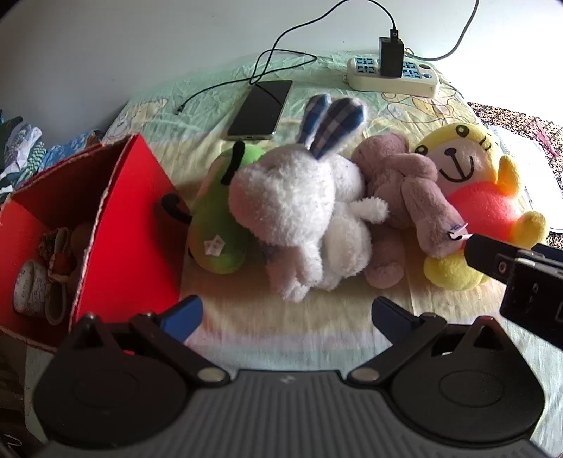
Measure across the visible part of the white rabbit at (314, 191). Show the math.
Real size ≈ 10.7 cm
Endpoints: (289, 144), (358, 272)
Size in the image = √((358 − 289)² + (272 − 144)²) = 145 px
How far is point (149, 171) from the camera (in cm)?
20.9
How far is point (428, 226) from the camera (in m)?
0.173
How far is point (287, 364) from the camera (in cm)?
20.5
